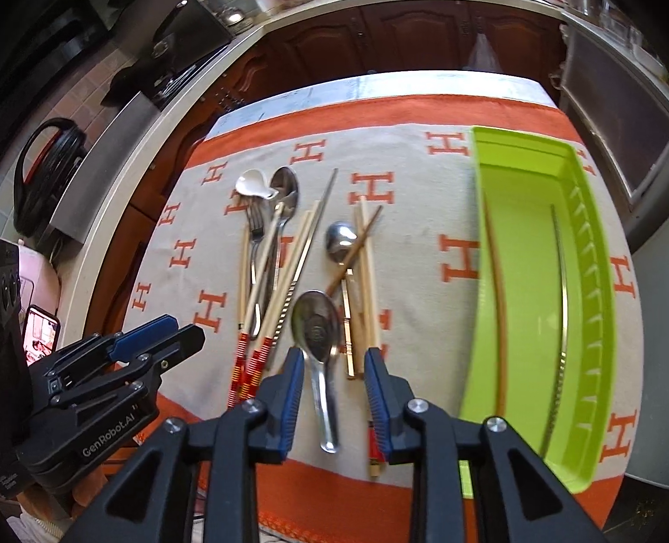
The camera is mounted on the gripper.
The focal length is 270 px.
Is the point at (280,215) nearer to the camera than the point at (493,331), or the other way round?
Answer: The point at (493,331)
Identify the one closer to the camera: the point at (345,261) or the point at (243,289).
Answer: The point at (345,261)
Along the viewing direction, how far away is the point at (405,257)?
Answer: ~22.4 centimeters
